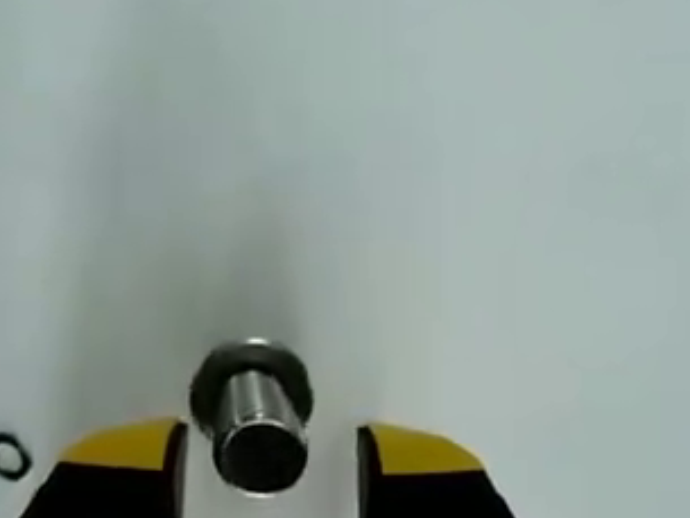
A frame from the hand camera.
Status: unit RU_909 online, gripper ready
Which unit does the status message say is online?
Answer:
RU_909
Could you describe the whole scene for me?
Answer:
A camera looks down past two black and yellow gripper fingers at a plain, pale surface. Between the fingers is a shiny metal cylinder with a wider dark ring around its far end. Part of a small dark ring shows at the left edge, and the rest of the surface is empty apart from soft shadows.
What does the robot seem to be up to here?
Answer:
It seems to be lining up its gripper to pick up a small cylindrical part.
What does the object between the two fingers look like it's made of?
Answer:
Shiny, silvery metal
Give the depth of the spot at pixel (73, 107) relative to the camera. Use inches.
Answer:
5.7 in.
Of the large upright bolt located at (252, 419) and the spot at pixel (132, 154), which has the smaller depth?
Answer:
The large upright bolt located at (252, 419).
